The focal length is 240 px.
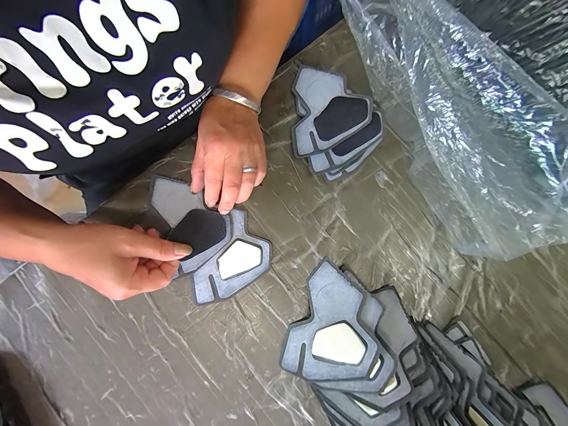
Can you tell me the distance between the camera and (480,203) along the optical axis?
0.903 feet

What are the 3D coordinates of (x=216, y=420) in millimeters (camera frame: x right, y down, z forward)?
(-76, 234, 275)

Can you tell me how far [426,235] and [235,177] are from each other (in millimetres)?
251

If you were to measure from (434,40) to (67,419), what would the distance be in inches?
21.59

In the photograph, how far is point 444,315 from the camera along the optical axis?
298 millimetres

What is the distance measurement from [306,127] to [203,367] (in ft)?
1.05

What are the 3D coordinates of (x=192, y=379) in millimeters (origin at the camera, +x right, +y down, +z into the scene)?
(-106, 193, 282)

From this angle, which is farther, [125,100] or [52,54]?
[125,100]

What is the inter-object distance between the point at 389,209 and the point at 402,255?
0.199 feet

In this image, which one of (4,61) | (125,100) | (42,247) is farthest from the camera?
(42,247)

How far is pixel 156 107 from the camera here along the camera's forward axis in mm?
222

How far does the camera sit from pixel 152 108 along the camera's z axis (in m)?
0.22

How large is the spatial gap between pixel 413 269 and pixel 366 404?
161 mm

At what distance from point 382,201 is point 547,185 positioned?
167 mm

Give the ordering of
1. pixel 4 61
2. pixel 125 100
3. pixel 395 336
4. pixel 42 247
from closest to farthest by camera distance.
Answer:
pixel 4 61 → pixel 125 100 → pixel 42 247 → pixel 395 336

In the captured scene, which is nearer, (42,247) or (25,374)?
(42,247)

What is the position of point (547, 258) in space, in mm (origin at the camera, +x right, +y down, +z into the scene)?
(337, 59, 313)

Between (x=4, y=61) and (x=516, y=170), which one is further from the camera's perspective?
(x=516, y=170)

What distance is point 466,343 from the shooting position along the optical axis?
283 millimetres

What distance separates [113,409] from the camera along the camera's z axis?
27.6 cm

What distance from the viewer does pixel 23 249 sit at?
0.736 feet

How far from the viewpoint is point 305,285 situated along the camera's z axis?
30.2cm

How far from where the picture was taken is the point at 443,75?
23.7 centimetres
